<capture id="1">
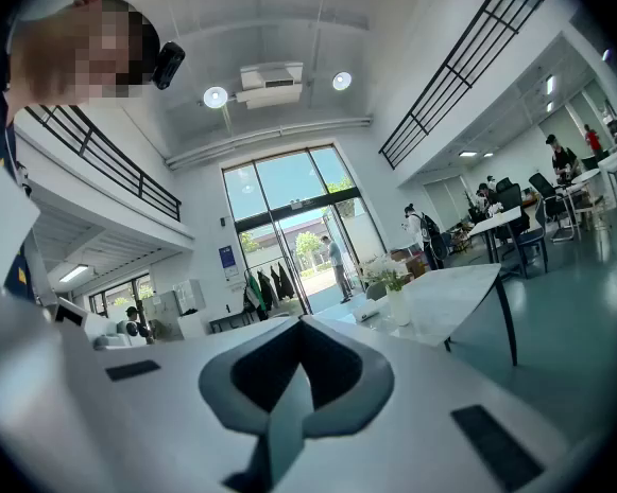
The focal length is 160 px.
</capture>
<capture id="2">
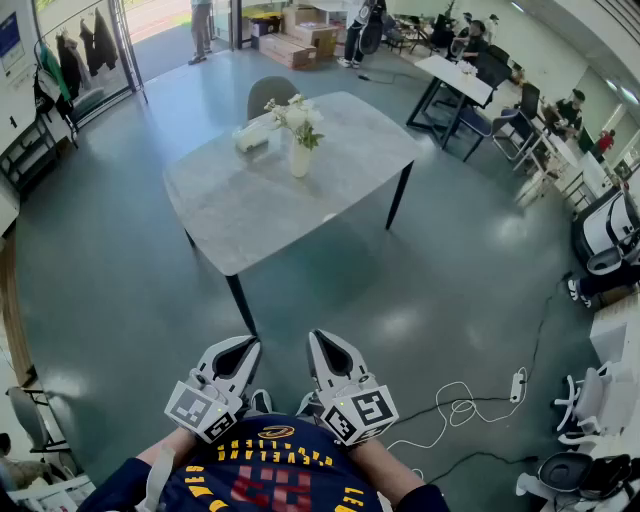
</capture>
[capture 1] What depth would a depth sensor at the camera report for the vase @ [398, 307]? Roughly 2.1 ft.
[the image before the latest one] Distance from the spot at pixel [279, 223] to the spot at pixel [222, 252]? Roughly 5.2 ft.
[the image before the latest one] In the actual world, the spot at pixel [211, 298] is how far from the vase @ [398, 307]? Roughly 12.0 ft.
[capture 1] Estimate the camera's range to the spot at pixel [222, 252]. Roughly 11.0 ft.
